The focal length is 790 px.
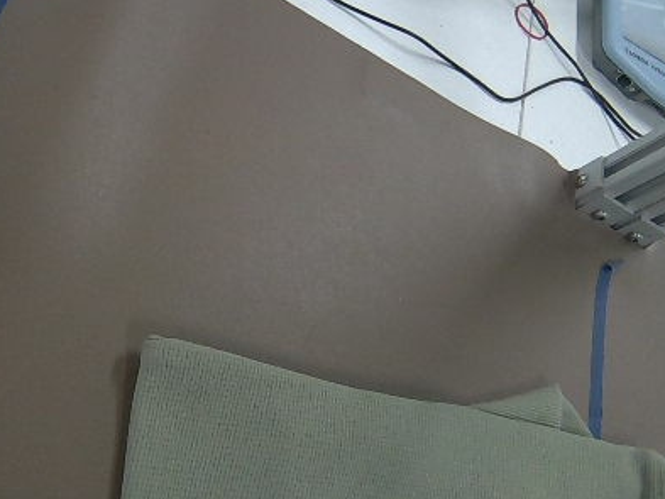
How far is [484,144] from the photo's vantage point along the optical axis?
0.519 m

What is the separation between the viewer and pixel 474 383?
43.8 centimetres

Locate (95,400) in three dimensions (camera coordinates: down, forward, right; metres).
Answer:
(0.063, 0.321, -0.099)

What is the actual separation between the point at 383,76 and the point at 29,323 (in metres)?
0.272

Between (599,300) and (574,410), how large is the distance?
0.276 ft

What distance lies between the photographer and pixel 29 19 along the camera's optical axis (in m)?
0.372

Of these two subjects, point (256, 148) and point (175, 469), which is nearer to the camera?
point (175, 469)

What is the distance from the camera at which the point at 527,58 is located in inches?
30.43

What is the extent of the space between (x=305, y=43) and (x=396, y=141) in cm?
7.9

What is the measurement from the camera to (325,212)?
42.7cm

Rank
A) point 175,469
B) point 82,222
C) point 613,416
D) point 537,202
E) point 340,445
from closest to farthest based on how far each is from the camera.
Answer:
point 175,469
point 82,222
point 340,445
point 613,416
point 537,202

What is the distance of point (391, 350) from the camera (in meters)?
0.416

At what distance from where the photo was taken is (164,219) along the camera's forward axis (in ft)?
1.221

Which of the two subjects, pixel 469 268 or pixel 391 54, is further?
pixel 391 54

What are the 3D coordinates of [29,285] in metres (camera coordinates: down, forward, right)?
(0.015, 0.324, -0.129)

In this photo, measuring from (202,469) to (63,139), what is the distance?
0.164 m

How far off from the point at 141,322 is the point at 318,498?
11.4cm

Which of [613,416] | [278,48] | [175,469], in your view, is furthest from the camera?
[613,416]

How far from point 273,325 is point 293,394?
0.035 metres

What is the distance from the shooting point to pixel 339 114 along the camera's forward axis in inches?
18.14

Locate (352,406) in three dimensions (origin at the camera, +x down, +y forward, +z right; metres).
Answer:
(0.077, 0.388, 0.010)

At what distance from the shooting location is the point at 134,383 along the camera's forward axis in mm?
333

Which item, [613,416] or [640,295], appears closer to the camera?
[613,416]
